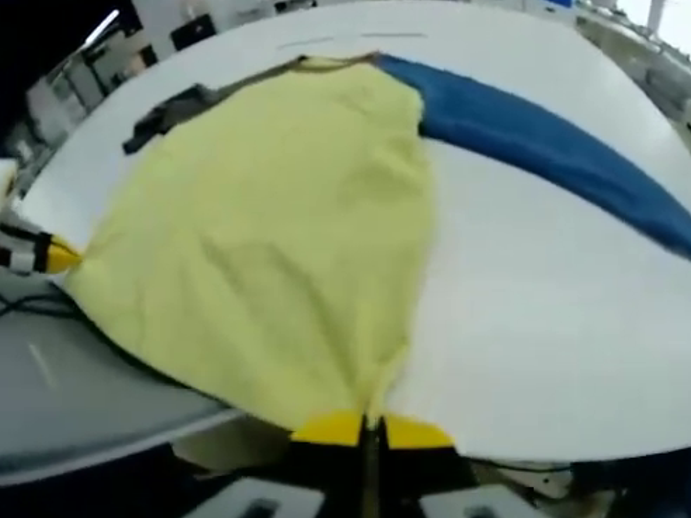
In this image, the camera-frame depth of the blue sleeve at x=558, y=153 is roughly 179 millimeters.
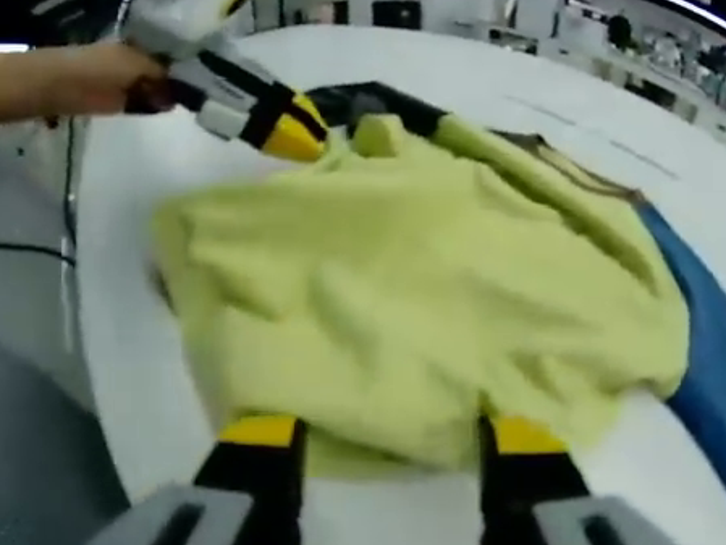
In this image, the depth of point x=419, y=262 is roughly 189 millimeters.
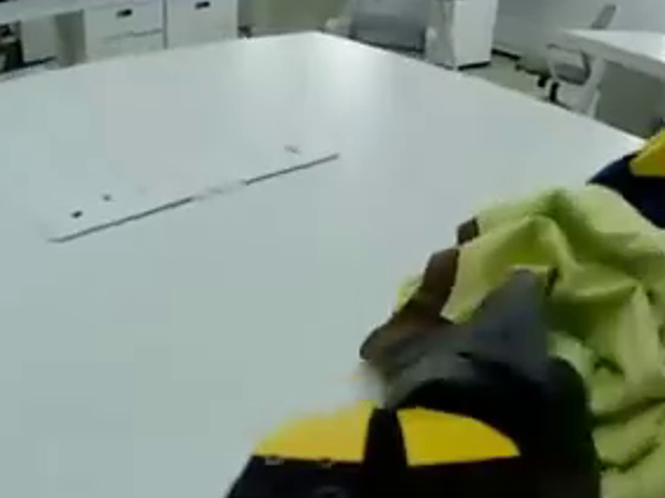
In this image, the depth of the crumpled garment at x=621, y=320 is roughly 215 millimeters.
